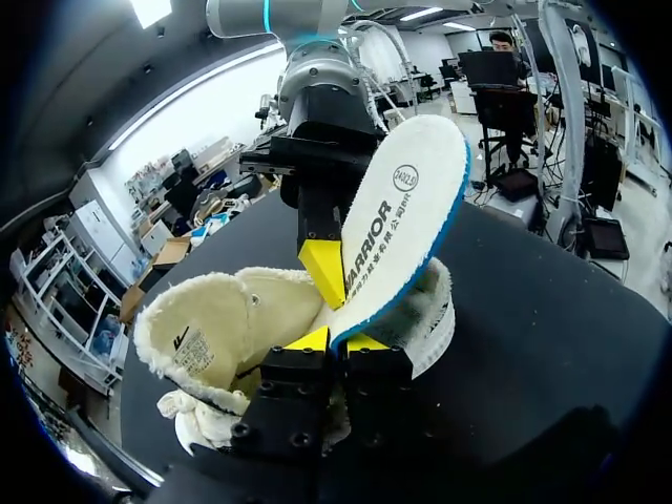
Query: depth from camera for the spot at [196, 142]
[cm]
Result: around 323.4 cm
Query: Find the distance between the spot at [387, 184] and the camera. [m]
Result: around 0.101 m
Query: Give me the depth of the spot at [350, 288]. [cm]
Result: around 11.4 cm
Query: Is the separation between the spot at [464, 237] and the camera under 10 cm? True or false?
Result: false
